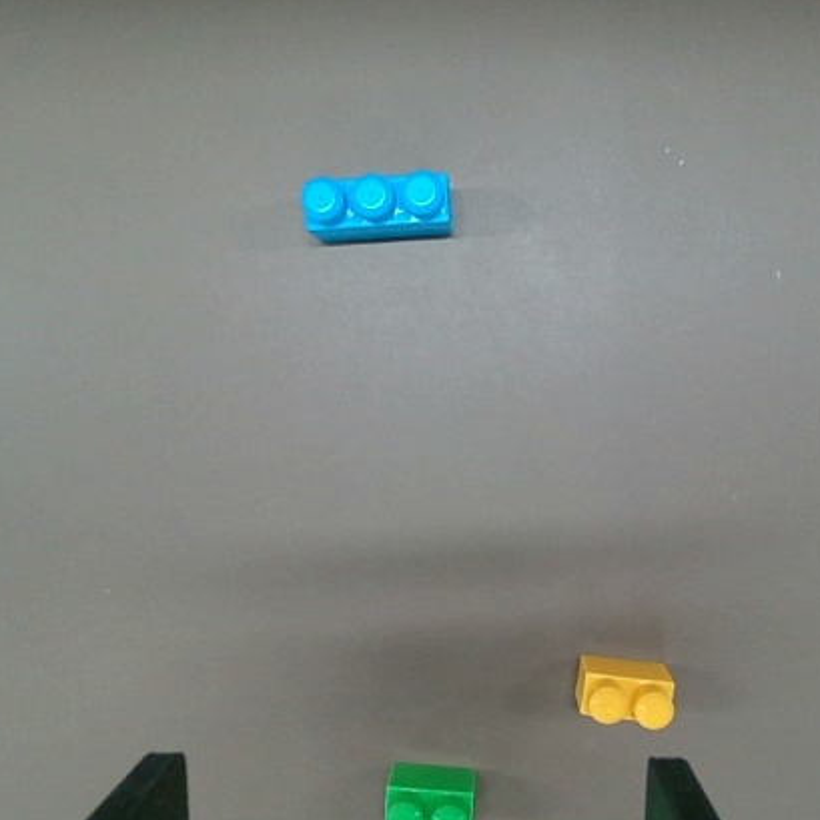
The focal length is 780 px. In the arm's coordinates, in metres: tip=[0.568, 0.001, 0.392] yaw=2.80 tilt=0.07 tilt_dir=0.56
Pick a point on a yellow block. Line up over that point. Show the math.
Yellow block: at (616, 690)
Spot straight below the gripper: (479, 487)
Gap right in the picture: about 0.092 m
Gap up in the picture: about -0.133 m
Picture right, in the arm's axes = (cos(yaw), sin(yaw)) = (cos(2.80), sin(2.80)) = (-0.942, 0.335)
Picture up, in the arm's axes = (-sin(yaw), cos(yaw)) = (-0.335, -0.942)
Move = gap right * picture right + gap up * picture up = 0.092 * (-0.942, 0.335) + (-0.133) * (-0.335, -0.942) = (-0.042, 0.156) m
Goal = tip + move = (0.568, 0.001) + (-0.042, 0.156) = (0.526, 0.157) m
Length of the move = sqrt((-0.042)^2 + 0.156^2) = 0.162 m
Lined up before the move (within 0.02 m)? 0.162 >= 0.02, so no
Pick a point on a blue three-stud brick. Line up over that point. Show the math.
Blue three-stud brick: at (375, 205)
Spot straight below the gripper: (479, 487)
Gap right in the picture: about -0.060 m
Gap up in the picture: about 0.186 m
Picture right, in the arm's axes = (cos(yaw), sin(yaw)) = (cos(2.80), sin(2.80)) = (-0.942, 0.335)
Picture up, in the arm's axes = (-sin(yaw), cos(yaw)) = (-0.335, -0.942)
Move = gap right * picture right + gap up * picture up = -0.060 * (-0.942, 0.335) + 0.186 * (-0.335, -0.942) = (-0.006, -0.195) m
Goal = tip + move = (0.568, 0.001) + (-0.006, -0.195) = (0.562, -0.194) m
Length of the move = sqrt((-0.006)^2 + (-0.195)^2) = 0.195 m
Lined up before the move (within 0.02 m)? 0.195 >= 0.02, so no
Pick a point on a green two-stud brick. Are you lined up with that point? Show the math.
Green two-stud brick: at (430, 796)
Spot straight below the gripper: (479, 487)
Gap right in the picture: about -0.038 m
Gap up in the picture: about -0.216 m
Picture right, in the arm's axes = (cos(yaw), sin(yaw)) = (cos(2.80), sin(2.80)) = (-0.942, 0.335)
Picture up, in the arm's axes = (-sin(yaw), cos(yaw)) = (-0.335, -0.942)
Move = gap right * picture right + gap up * picture up = -0.038 * (-0.942, 0.335) + (-0.216) * (-0.335, -0.942) = (0.108, 0.191) m
Goal = tip + move = (0.568, 0.001) + (0.108, 0.191) = (0.676, 0.192) m
Length of the move = sqrt(0.108^2 + 0.191^2) = 0.219 m
Lined up (within 0.02 m)? 0.219 >= 0.02, so no
